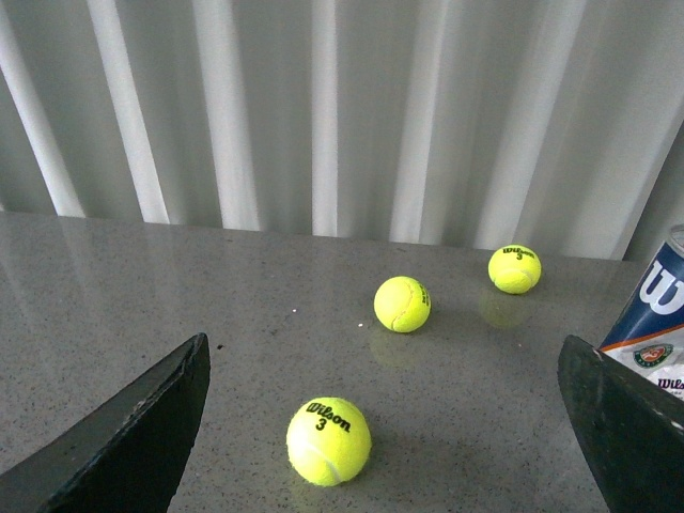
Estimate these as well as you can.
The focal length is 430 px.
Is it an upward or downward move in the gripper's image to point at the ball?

down

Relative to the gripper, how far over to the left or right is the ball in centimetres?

left 1.9 cm

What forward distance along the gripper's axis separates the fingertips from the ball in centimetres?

13.6 cm

